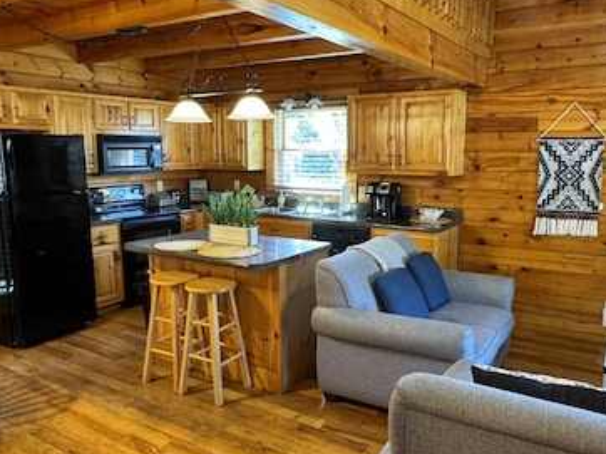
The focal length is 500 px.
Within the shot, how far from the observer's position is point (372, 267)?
3.29m

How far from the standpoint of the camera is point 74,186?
4.33m

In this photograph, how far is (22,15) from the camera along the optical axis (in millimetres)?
4076

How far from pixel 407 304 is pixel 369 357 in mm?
436

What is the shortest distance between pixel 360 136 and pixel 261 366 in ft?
7.86

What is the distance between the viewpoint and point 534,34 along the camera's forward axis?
4.08 metres

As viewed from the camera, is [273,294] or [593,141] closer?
[273,294]

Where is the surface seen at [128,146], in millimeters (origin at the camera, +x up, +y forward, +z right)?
(814, 5189, -1764)

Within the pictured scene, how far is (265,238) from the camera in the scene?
3818 millimetres

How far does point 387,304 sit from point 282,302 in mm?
682

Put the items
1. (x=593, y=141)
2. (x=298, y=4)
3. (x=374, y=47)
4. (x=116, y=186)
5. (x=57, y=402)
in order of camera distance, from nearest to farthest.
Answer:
(x=298, y=4), (x=374, y=47), (x=57, y=402), (x=593, y=141), (x=116, y=186)

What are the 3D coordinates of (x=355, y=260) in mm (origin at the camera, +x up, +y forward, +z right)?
(-213, 3197, 341)

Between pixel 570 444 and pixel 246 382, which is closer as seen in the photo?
pixel 570 444

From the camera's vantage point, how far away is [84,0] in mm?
3698

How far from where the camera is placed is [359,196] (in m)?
5.12

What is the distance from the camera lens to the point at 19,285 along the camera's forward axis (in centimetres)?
404

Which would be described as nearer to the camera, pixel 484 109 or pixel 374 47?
pixel 374 47

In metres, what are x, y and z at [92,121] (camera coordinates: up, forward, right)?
(1.02, 4.97, -2.02)

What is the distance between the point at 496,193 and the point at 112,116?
3767mm

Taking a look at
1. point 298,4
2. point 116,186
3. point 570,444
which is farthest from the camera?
point 116,186

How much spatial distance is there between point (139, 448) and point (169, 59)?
14.1ft

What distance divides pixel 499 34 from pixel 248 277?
9.69ft

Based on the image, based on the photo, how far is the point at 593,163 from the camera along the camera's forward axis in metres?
3.94
